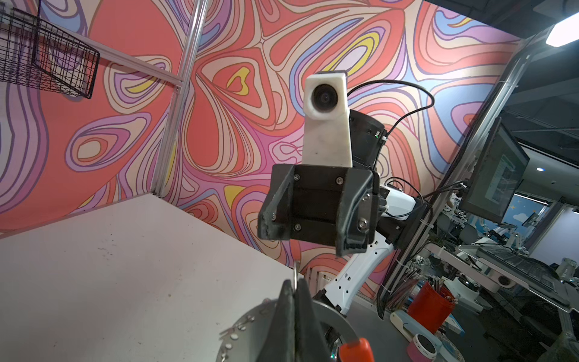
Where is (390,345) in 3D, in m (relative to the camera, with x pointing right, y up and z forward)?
(0.312, -0.492, 0.634)

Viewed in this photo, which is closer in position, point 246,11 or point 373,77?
point 373,77

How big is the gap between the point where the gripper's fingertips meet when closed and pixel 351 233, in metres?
0.084

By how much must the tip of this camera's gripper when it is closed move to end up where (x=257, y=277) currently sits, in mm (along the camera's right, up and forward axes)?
(-111, -256, 576)

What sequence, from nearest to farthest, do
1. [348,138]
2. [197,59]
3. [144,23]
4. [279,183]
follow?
[279,183] → [348,138] → [144,23] → [197,59]

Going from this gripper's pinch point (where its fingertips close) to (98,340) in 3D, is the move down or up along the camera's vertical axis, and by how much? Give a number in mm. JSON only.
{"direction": "down", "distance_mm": 232}

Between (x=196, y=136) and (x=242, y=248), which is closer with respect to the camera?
(x=242, y=248)

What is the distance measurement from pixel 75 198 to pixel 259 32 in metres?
0.775

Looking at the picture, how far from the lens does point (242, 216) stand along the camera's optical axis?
85.2 centimetres

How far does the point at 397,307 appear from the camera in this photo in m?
0.784

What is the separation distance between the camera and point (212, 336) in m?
0.456

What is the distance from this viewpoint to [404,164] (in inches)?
27.56

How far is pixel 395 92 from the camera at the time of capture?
0.667m

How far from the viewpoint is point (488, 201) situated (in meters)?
0.593

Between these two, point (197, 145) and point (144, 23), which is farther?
point (197, 145)

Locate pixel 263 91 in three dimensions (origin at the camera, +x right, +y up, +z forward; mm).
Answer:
(-104, 299, 750)

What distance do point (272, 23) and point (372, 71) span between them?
38.1cm

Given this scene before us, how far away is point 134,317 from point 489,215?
0.986 m

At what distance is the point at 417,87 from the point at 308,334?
0.747 m

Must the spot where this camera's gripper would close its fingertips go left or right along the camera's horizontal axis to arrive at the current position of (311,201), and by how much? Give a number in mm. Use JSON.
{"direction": "right", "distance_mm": 19}

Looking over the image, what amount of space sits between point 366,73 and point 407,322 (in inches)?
31.71

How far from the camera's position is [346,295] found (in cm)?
45.4

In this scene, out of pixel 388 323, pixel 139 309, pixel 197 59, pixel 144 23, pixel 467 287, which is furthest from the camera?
pixel 467 287

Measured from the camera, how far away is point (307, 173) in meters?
0.188

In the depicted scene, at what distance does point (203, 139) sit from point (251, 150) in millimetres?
215

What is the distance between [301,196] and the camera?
19.6 cm

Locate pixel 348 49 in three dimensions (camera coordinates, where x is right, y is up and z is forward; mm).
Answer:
(188, 395, 671)
